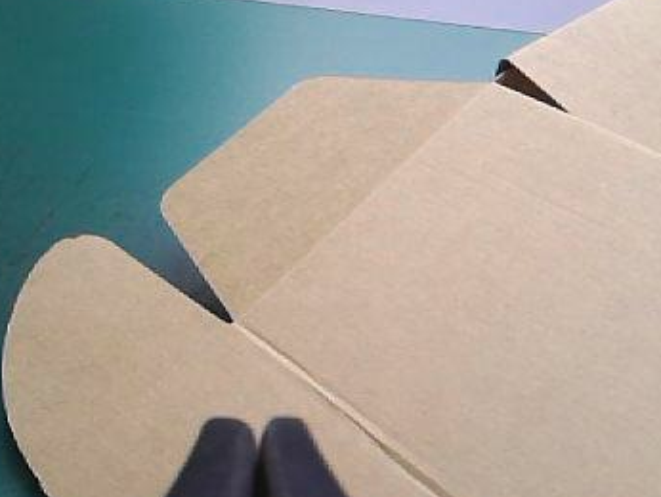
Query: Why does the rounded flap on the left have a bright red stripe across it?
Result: It has no red stripe; that flap is plain brown.
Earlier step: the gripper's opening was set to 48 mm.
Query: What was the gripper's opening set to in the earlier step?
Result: It was set to 48 mm.
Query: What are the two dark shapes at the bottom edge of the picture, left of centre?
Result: They look like the tips of the gripper's two fingers.
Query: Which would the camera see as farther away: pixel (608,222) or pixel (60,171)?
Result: Between pixel (608,222) and pixel (60,171), the object deeper in the scene is pixel (60,171).
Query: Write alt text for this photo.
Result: An unfolded brown cardboard piece with open flaps lies on a green surface, with two dark gripper tips at the bottom edge.
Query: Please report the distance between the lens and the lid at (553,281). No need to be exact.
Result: The depth of the lid at (553,281) is 15 inches.
